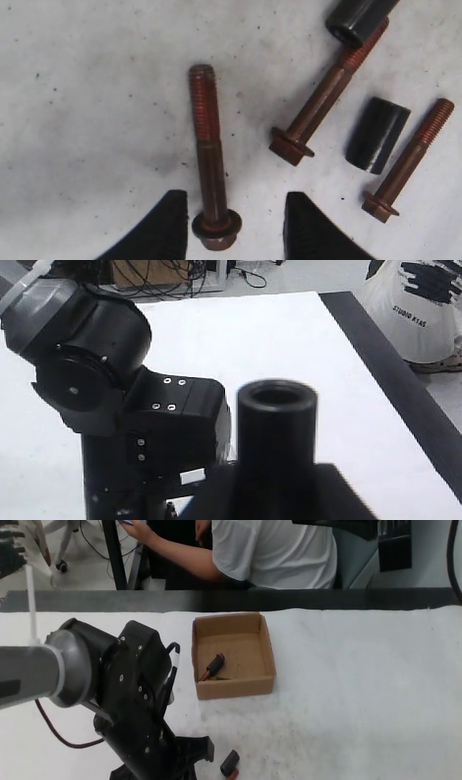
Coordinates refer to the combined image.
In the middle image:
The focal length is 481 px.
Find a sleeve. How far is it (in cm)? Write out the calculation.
Pixel: (276, 446)
Edge pixels: (237, 462), (312, 464)
Size in pixels = √((312 - 237)² + (464 - 462)²) = 75 px
True size ≈ 1.7 cm
Distance = focal length · true size / size in pixels = 481 · 1.7 / 75 = 10.9 cm
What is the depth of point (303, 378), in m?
0.72
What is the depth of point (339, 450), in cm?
62.6
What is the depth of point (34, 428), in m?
0.59
